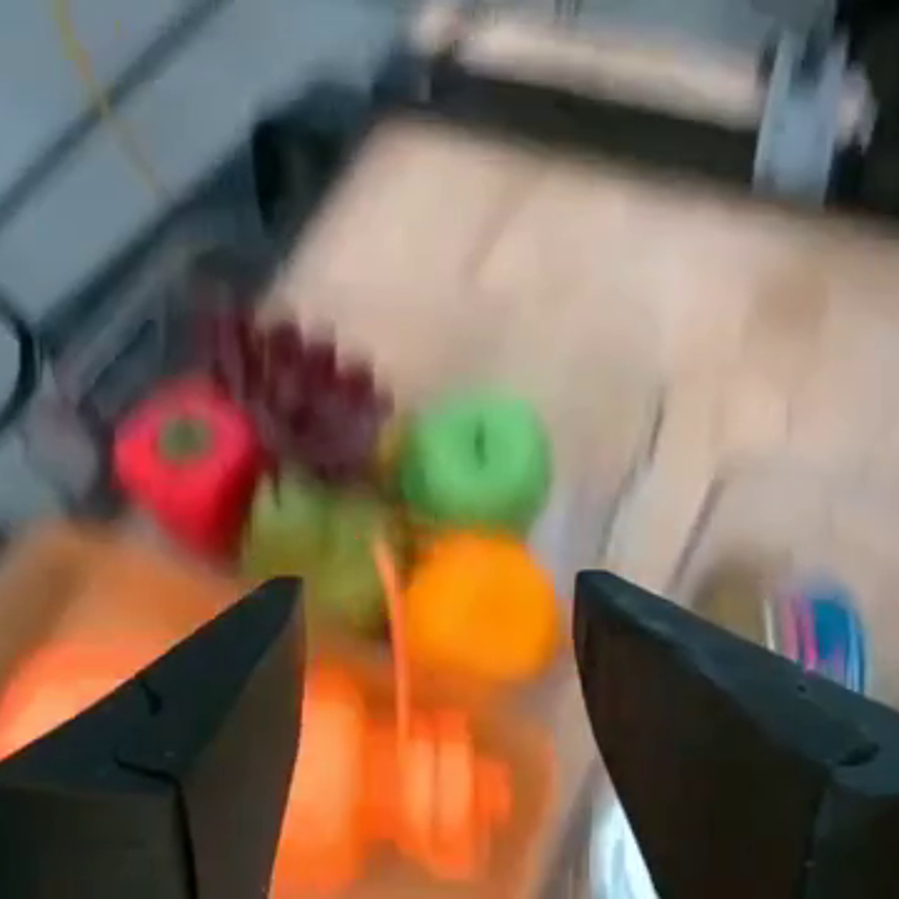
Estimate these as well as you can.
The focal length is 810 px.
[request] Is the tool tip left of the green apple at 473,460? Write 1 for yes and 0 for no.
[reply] 1
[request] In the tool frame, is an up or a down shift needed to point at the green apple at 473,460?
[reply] down
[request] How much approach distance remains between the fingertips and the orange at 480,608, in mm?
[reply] approx. 193 mm
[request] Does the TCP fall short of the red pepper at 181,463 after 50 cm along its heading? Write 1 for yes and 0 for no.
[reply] 0
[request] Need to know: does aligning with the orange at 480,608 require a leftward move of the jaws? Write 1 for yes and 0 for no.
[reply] 0
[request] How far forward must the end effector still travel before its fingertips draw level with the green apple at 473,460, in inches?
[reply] approx. 9.8 in
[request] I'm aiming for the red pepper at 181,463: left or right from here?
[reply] left
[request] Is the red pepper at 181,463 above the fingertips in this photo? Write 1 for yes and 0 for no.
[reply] 1
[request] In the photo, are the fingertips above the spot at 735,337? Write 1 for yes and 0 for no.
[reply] 0
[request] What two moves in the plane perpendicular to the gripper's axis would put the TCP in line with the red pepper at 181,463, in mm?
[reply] left by 92 mm, down by 69 mm
